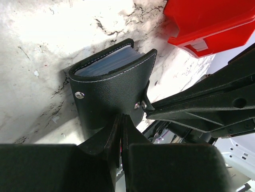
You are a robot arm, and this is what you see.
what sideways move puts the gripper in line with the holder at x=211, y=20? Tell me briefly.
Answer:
For the holder at x=211, y=20: 7.7 cm right.
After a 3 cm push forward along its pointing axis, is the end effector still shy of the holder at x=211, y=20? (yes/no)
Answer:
Yes.
